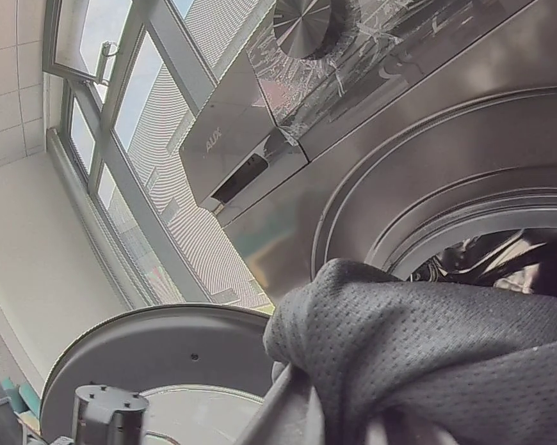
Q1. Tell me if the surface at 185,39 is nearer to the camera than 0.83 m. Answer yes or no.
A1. No

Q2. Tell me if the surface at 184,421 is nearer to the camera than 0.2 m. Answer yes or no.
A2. No

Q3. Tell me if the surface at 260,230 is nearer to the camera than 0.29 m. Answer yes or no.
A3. No

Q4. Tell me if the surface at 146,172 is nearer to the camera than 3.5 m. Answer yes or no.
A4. Yes

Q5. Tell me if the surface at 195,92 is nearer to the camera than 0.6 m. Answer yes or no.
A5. No

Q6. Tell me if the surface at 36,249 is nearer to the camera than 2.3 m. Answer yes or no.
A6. No

